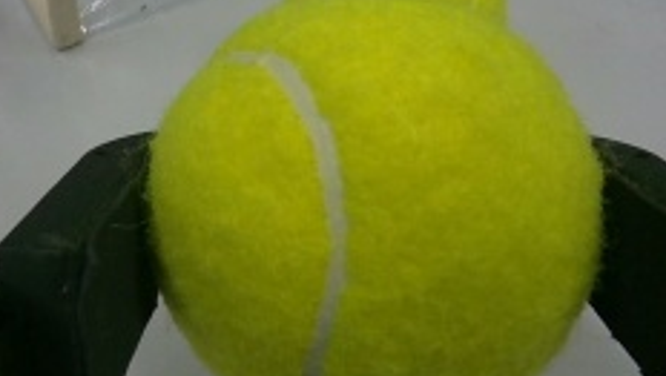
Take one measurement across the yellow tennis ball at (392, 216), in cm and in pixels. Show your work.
Actual size ~ 5.0 cm
Edge pixels: (152, 207), (599, 225)
Size in pixels = sqrt((599 - 152)**2 + (225 - 207)**2) = 447 px
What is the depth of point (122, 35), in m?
0.225
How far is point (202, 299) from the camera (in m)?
0.065
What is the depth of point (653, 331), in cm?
7.6
